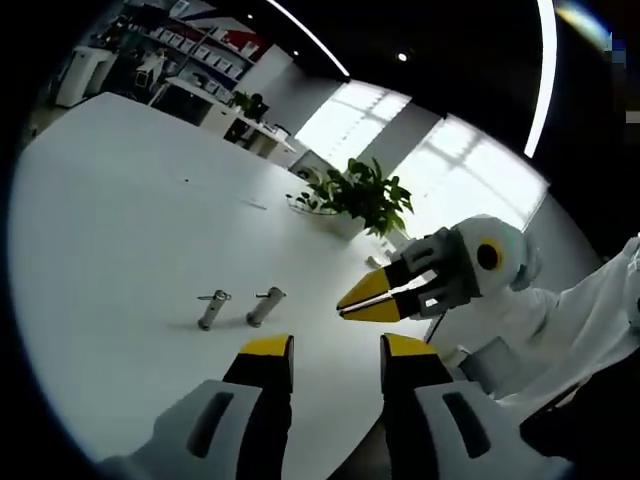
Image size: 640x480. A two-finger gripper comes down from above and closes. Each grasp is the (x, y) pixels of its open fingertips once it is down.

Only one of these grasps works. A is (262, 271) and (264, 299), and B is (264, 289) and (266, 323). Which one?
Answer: B

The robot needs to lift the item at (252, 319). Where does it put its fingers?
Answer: [[250, 289], [281, 322]]

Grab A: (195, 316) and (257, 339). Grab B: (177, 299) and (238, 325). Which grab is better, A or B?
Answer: B

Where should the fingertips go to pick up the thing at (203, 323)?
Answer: [[203, 294], [215, 327]]

